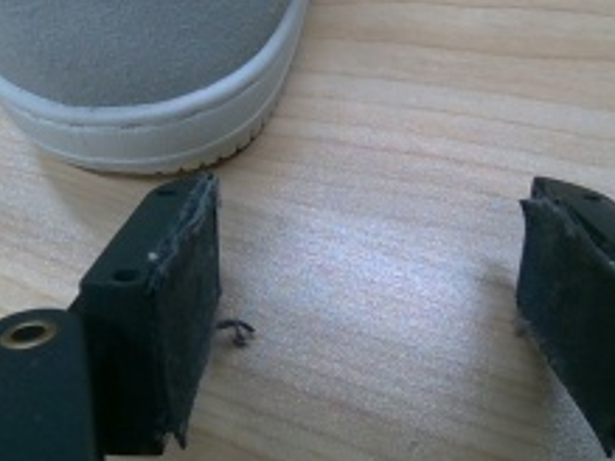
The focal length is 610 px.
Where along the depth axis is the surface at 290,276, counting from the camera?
0.111 m
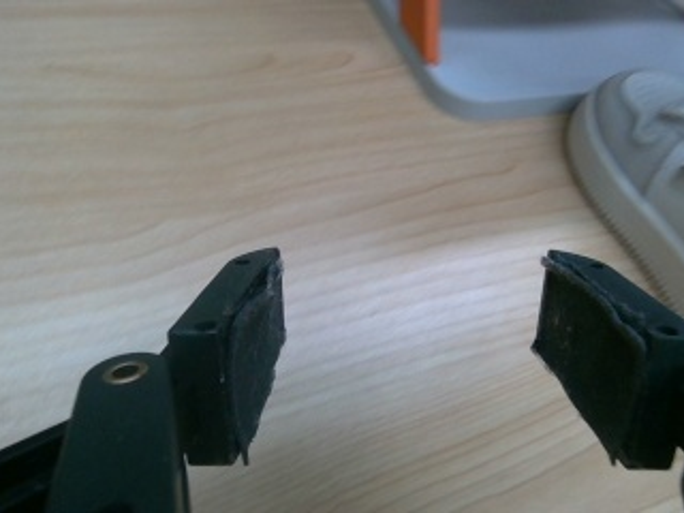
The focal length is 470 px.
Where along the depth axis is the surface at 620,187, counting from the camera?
0.190 m
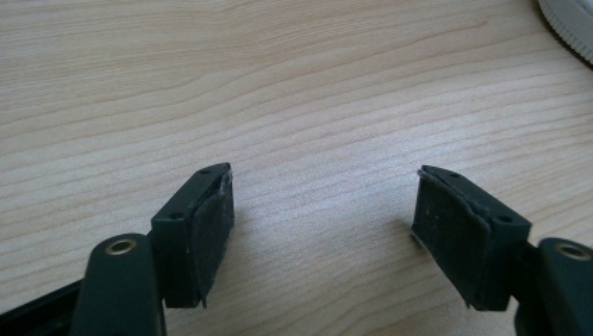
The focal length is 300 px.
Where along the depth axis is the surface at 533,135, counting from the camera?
0.129 m
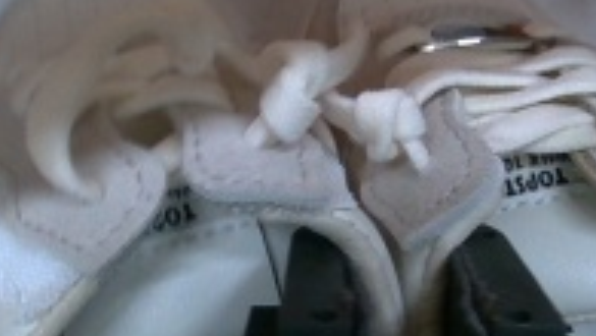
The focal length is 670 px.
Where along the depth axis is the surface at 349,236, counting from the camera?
0.091 m
